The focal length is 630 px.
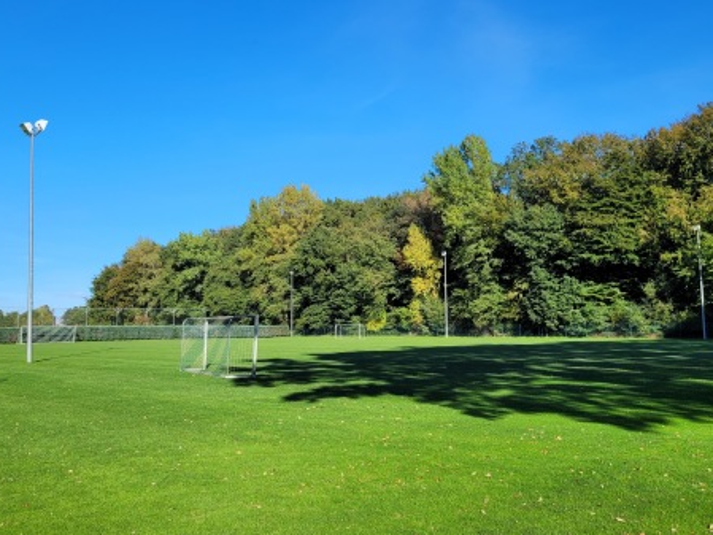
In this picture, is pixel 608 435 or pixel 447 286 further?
pixel 447 286

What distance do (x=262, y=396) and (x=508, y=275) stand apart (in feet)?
171

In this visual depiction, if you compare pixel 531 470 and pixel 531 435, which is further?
pixel 531 435

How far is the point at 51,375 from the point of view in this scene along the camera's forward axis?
20.3 m

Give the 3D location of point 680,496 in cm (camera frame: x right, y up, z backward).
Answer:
(310, -218, -598)

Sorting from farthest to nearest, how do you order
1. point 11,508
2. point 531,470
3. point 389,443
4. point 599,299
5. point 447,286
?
point 447,286
point 599,299
point 389,443
point 531,470
point 11,508

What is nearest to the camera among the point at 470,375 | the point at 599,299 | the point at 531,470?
the point at 531,470

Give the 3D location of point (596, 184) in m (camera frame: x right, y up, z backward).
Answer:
(22.29, 7.67, -58.18)

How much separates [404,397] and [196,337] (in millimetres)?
14001

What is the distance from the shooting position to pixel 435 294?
7060cm

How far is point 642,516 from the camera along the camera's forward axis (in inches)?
211

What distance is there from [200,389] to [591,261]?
47709 mm

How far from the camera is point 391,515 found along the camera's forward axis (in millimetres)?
5521

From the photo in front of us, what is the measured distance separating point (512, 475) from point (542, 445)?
1841 mm

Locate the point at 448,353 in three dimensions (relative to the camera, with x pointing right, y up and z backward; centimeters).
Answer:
(479, -446, -3249)

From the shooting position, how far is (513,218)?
60.5 metres

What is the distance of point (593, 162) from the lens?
197 feet

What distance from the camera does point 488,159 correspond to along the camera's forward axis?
233 ft

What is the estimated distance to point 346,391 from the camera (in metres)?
15.6

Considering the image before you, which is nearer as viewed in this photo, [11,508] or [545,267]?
[11,508]

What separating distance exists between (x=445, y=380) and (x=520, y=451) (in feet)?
32.6

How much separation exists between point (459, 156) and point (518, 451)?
6523 centimetres

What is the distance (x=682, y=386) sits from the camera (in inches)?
593
